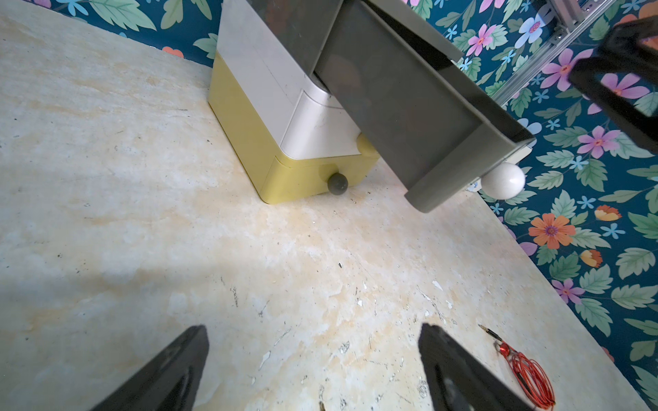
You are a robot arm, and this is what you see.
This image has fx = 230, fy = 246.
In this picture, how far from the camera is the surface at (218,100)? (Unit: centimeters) 31.3 centimeters
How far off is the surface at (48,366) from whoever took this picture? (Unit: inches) 5.3 inches
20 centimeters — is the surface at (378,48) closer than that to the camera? Yes
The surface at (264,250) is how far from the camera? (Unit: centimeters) 24.8 centimeters
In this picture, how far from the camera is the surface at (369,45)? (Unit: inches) 6.2 inches
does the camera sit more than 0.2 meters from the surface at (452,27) Yes
